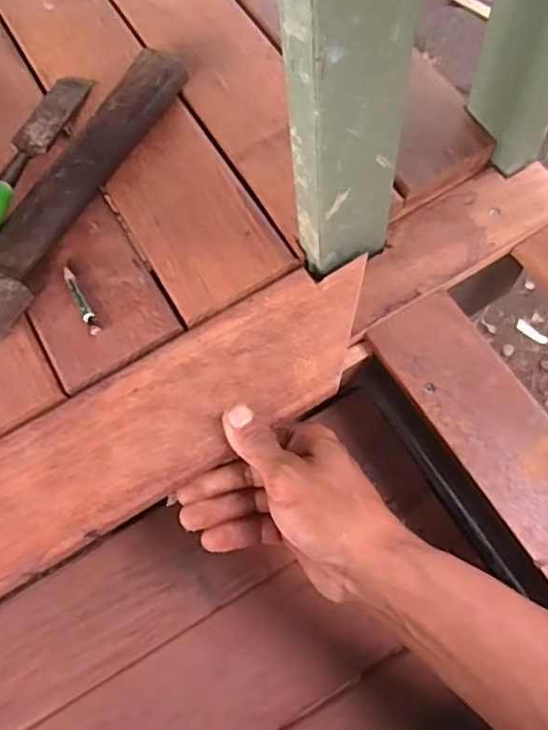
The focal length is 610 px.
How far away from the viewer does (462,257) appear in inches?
17.26

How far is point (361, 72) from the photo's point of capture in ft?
0.943

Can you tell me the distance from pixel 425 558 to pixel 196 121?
0.363m

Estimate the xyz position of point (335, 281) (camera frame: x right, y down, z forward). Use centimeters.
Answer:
(4.2, -5.7, 42.0)

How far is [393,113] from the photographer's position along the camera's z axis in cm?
32.9

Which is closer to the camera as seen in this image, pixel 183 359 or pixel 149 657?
pixel 183 359

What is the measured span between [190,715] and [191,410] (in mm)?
224

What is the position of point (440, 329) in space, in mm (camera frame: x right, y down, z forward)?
(113, -24, 416)

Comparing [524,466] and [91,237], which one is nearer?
[524,466]

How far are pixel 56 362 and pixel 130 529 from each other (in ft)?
0.491

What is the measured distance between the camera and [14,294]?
410 mm

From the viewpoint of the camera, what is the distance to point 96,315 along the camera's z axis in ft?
1.389

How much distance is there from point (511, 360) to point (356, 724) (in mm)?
818

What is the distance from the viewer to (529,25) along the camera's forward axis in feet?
1.194

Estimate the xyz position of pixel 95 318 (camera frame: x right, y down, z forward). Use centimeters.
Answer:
(-12.4, -3.2, 42.2)

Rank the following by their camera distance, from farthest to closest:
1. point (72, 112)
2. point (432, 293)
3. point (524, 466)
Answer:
1. point (72, 112)
2. point (432, 293)
3. point (524, 466)

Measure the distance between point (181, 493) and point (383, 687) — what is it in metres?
0.199

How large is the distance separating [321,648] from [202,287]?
0.894ft

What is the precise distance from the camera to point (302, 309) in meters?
0.414

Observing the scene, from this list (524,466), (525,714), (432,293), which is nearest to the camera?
(525,714)

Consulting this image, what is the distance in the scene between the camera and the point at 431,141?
45.8cm

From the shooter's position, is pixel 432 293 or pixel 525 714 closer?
pixel 525 714

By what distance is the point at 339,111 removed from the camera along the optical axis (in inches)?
11.84
